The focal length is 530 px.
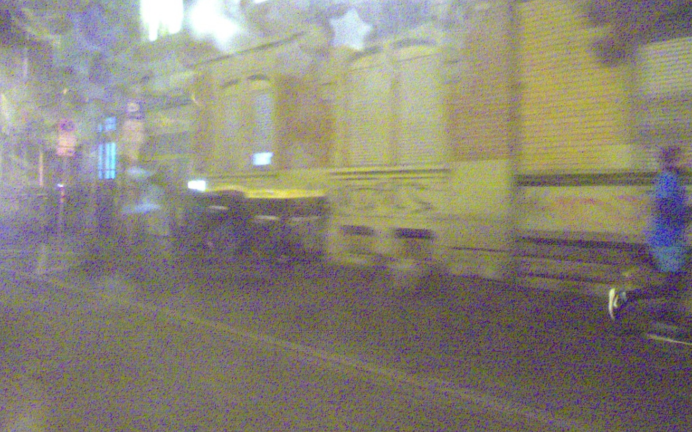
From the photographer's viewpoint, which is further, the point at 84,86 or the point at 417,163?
the point at 84,86

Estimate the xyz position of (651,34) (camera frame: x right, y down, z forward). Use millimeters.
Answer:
(3861, -2235, 6570)

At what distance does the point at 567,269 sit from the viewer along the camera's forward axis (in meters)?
7.11

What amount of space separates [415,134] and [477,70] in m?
1.53

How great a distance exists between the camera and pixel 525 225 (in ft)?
24.6

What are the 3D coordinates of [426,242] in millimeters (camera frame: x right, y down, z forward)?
(1299, 412, 8588)

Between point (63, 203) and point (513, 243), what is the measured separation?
14.3m

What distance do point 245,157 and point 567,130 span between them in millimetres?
6970

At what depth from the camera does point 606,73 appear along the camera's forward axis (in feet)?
22.0

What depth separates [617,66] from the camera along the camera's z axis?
6623 mm

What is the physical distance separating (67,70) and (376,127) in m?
12.1

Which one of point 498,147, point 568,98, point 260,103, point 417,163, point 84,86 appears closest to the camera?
point 568,98

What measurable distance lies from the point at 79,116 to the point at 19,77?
6472mm

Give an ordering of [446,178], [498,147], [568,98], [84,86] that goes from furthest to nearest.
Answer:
[84,86] → [446,178] → [498,147] → [568,98]

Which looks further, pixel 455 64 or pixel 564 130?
pixel 455 64

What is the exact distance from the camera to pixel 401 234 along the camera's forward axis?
8881 mm

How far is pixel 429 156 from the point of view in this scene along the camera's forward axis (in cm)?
865

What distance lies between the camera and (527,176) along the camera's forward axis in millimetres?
7361

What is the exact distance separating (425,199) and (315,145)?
104 inches

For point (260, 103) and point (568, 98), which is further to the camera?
point (260, 103)

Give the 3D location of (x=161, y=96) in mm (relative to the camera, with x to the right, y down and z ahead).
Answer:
(-4935, -3123, 13833)

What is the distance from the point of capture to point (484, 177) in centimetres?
783

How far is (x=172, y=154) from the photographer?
11712mm
